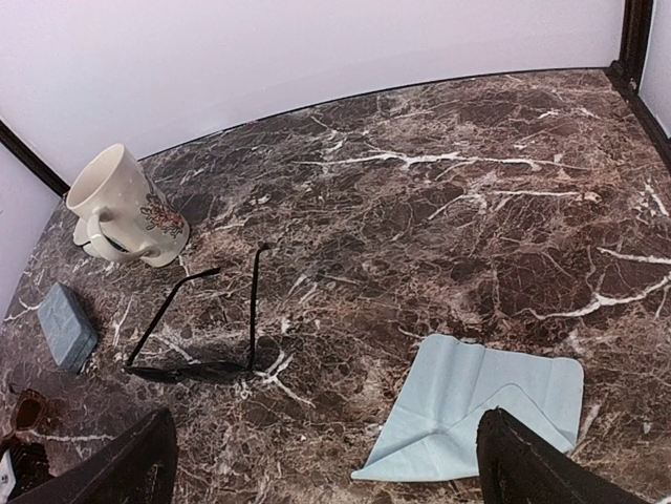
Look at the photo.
Operator: camera to the spot at (600, 117) distance pls
[cm]
Robot: 30.4 cm
Operator: closer one? the spot at (73, 391) / the spot at (138, 470)
Robot: the spot at (138, 470)
Operator: please estimate depth for the spot at (353, 198)
[cm]
Robot: 36.3 cm
